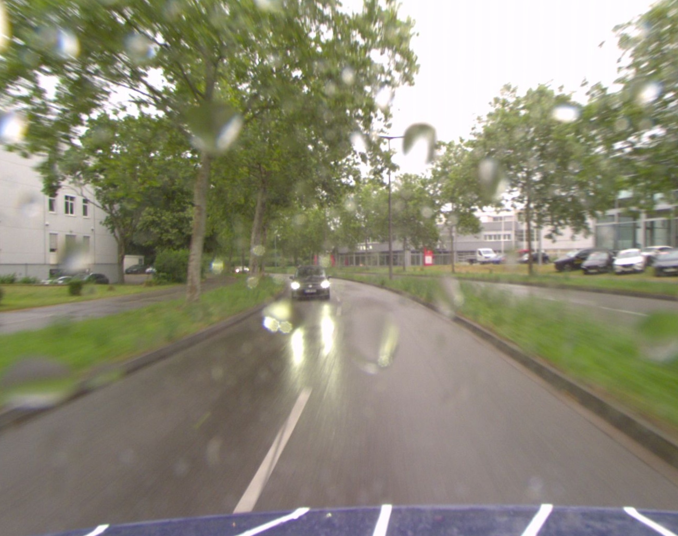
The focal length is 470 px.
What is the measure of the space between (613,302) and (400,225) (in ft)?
155

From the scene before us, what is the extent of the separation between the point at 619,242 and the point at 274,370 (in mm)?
42073

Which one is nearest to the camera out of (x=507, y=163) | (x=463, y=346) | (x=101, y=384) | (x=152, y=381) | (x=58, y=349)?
(x=101, y=384)

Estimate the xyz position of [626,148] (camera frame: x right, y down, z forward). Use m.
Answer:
(11.48, -4.74, 17.60)

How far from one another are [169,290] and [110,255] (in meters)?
29.4

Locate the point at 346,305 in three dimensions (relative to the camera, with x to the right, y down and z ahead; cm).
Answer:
(47, 152, 1905)

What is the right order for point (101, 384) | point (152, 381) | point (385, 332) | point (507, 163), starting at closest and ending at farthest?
point (101, 384), point (152, 381), point (385, 332), point (507, 163)

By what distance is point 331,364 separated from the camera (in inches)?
319

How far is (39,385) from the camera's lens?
22.5ft

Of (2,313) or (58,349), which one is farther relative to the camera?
(2,313)

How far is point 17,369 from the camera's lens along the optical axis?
802 cm

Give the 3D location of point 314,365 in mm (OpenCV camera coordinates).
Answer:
(-342, 1636, 8090)

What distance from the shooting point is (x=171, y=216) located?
54.0 meters

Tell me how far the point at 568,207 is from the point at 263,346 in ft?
82.3

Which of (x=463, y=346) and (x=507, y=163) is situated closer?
(x=463, y=346)

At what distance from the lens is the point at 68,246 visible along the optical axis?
54.9m

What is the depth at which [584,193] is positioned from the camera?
1149 inches

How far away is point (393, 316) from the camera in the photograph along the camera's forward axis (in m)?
14.7

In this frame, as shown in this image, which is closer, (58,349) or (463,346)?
(463,346)

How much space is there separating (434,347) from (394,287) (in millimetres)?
17564

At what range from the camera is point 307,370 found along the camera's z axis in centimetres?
781

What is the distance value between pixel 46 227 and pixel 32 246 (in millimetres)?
2470

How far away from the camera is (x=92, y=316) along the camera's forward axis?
54.0 ft
